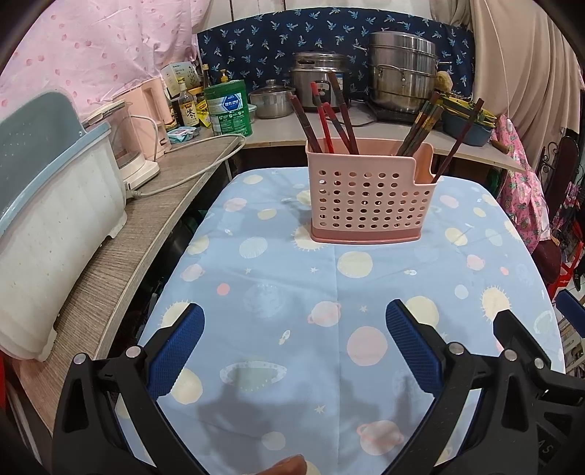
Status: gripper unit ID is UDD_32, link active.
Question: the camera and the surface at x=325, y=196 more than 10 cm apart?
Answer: Yes

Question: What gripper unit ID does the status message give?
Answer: The gripper unit ID is UDD_32.

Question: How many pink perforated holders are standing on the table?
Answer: There is one pink perforated holder on the table.

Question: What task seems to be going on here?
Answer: The robot seems to be getting ready to handle the chopsticks or utensils in the holder on the table.

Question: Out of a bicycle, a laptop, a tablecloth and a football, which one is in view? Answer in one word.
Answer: Tablecloth

